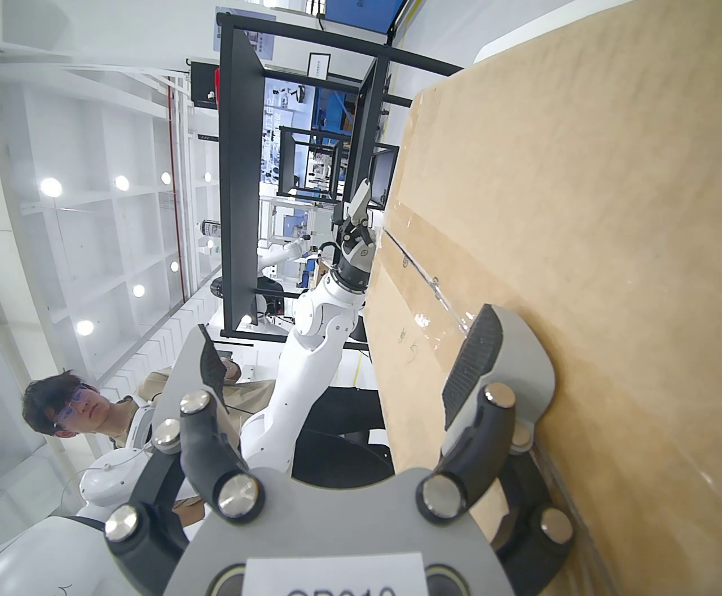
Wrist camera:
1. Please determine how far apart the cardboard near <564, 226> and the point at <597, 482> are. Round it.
about 8 centimeters
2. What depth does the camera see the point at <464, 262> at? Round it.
about 14 centimeters
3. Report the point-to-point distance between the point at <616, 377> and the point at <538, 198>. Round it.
about 7 centimeters
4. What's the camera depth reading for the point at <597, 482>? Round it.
about 7 centimeters
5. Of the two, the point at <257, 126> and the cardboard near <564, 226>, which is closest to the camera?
the cardboard near <564, 226>
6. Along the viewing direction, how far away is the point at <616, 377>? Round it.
about 7 centimeters
